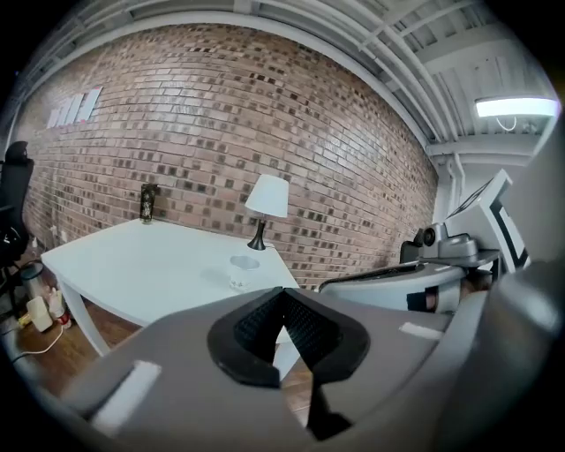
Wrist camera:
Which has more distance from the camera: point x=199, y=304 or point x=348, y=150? point x=348, y=150
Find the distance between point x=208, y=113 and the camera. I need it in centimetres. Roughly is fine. 57
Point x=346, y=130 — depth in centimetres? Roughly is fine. 82
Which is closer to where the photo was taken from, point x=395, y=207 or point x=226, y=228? point x=226, y=228
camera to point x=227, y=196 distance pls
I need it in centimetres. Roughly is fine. 70
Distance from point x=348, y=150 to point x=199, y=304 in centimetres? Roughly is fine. 117
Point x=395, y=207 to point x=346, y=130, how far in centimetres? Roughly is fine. 95
